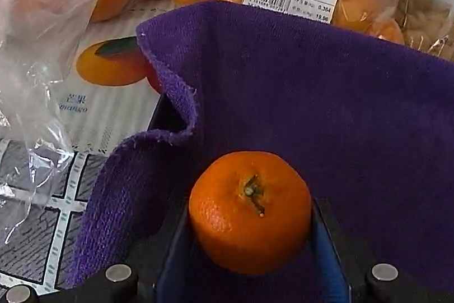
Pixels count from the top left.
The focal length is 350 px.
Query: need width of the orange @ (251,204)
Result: Approximately 3.9 centimeters.
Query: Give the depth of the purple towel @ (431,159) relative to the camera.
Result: I'd estimate 17.8 centimeters.
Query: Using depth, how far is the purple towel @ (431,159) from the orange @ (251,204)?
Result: Straight line: 13.0 centimeters.
